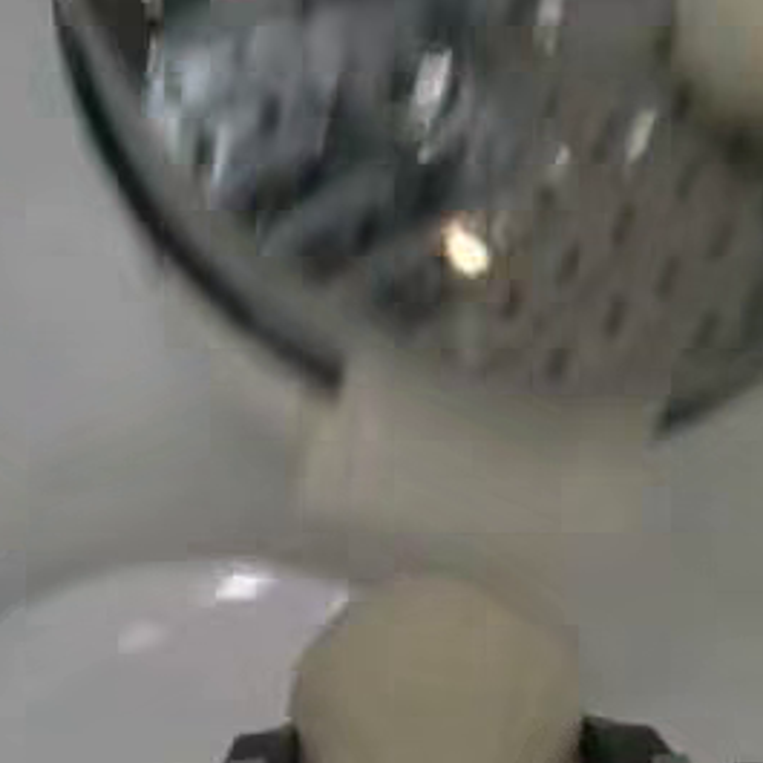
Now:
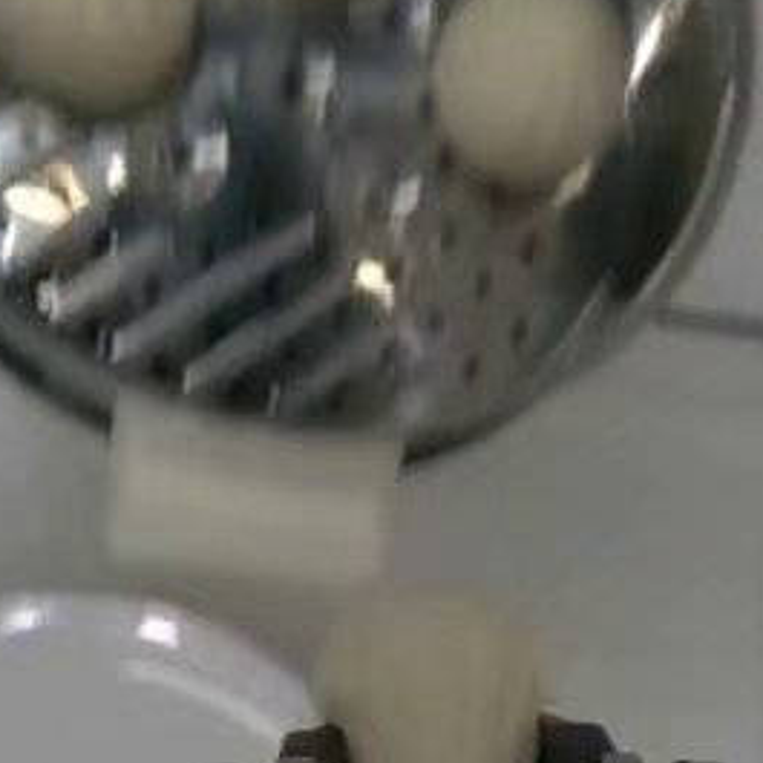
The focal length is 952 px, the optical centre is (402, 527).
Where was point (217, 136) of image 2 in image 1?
[439, 65]
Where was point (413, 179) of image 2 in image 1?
[645, 121]
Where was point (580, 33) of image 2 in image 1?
out of view
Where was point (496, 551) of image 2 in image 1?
[669, 540]
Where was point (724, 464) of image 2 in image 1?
out of view
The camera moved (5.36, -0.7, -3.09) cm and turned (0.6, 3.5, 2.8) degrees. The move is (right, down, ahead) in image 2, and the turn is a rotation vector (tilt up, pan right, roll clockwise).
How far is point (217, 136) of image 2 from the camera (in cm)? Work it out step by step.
Match in image 1: (439, 65)
Lens distortion: small
Corrected for the turn = (439, 65) rotated by (-0.6, -3.5, -2.8) degrees = (359, 77)
Disparity in x = 359 - 217 = 142 px
Pixels from centre = 359 - 402 = -43 px
Depth = (focal length * move right - pixels from centre * move ahead) / disparity = (952 * 5.36 - (-43) * (-3.09)) / 142 = (5102.72 - 132.87) / 142 = 4969.85 / 142 = 35.0 cm
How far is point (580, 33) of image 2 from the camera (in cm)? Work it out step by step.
Match in image 1: out of view, so can't triangulate
Depth ≈ 32.7 cm
